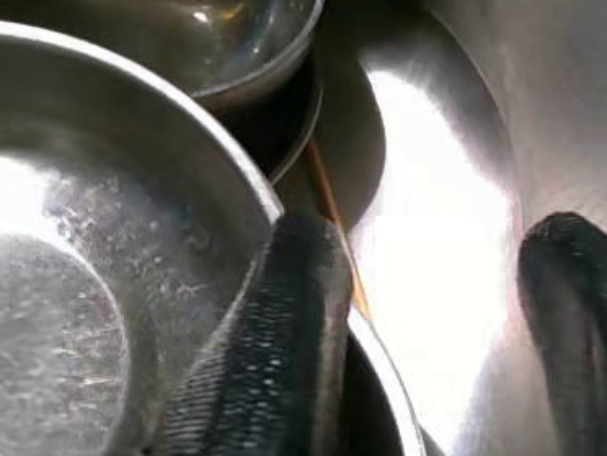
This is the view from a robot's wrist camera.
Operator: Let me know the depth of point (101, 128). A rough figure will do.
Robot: I'd say 7 inches.
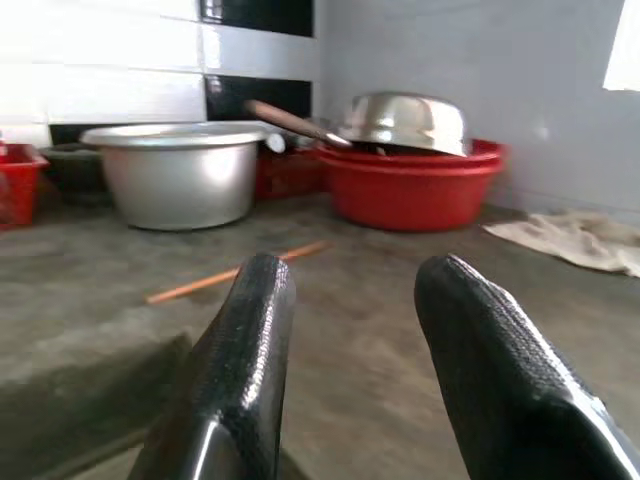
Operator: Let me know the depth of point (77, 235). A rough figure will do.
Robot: I'd say 20 inches.
